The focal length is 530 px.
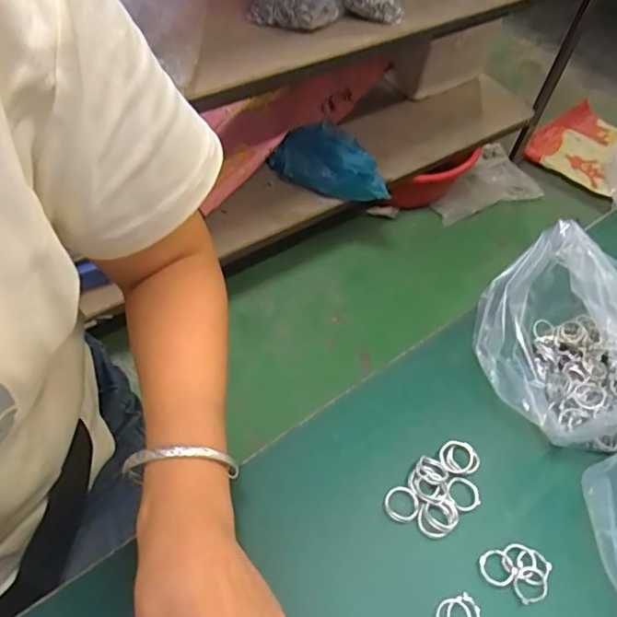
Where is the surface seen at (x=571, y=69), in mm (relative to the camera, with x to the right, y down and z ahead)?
(922, -838, 1876)

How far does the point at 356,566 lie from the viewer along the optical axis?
338 millimetres

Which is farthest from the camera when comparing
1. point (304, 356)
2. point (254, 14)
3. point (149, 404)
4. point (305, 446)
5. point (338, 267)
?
point (338, 267)

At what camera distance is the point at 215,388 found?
0.332 meters

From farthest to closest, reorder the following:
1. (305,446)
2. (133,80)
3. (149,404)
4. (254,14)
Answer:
(254,14) > (305,446) > (149,404) > (133,80)

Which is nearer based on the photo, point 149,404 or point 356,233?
point 149,404

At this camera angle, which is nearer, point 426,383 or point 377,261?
point 426,383

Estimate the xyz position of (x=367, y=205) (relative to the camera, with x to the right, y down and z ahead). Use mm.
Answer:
(164, -284, 1479)

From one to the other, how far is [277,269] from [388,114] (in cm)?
50.8

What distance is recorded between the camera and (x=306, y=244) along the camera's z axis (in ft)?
4.478

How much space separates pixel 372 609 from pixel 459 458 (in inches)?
4.59

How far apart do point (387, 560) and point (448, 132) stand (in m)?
1.175

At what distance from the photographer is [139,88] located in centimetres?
25.3

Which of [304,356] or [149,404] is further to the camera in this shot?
[304,356]

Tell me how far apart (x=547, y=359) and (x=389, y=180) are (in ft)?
3.125

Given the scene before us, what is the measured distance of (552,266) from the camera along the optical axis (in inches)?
17.25

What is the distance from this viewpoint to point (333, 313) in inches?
50.99

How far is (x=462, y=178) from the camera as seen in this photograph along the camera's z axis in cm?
155.6

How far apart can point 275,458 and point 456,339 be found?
175 mm

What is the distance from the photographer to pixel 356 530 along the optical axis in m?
0.350

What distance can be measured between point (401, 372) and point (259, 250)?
0.843 metres

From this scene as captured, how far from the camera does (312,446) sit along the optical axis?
0.376m

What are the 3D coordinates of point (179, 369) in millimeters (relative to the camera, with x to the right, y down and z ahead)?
(-79, 38, 328)
